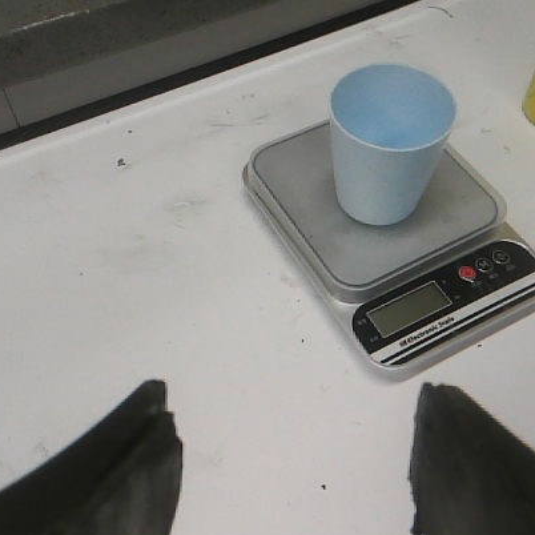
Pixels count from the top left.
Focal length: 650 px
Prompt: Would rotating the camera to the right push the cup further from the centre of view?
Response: No

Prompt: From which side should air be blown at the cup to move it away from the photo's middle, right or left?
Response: Left

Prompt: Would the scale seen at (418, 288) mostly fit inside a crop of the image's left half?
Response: No

